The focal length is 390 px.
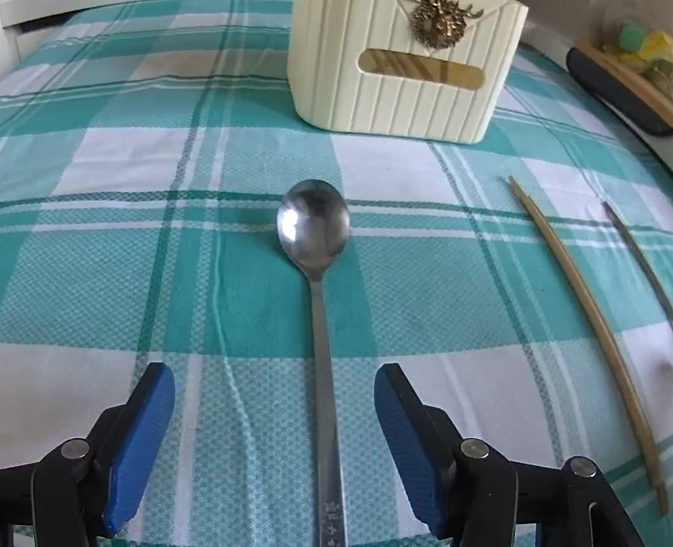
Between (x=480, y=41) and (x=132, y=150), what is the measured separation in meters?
0.247

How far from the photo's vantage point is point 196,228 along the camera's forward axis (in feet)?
0.623

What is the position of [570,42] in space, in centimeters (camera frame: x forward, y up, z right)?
(56.5, 42.8, 47.0)

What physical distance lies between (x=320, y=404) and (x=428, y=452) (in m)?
0.071

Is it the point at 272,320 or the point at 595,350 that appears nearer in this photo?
the point at 272,320

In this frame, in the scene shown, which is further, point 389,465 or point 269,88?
point 269,88

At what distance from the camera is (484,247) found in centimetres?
22.2

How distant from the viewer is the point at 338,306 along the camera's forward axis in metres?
0.177

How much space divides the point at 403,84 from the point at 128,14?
0.475 meters

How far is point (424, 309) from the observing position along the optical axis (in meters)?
0.185

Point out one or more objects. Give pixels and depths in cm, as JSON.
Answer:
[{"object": "steel spoon", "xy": [321, 332], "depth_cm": 16.4}, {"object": "teal checked tablecloth", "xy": [84, 204], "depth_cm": 18.6}, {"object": "cream ribbed utensil holder", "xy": [402, 70], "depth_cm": 24.2}]

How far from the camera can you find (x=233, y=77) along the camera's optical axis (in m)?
0.311

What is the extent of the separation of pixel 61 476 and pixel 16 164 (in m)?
0.247

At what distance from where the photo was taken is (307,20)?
0.226 meters

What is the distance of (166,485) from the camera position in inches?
4.44

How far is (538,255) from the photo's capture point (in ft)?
0.749

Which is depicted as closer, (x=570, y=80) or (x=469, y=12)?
(x=469, y=12)

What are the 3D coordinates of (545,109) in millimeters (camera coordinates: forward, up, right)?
(415, 199, 269)
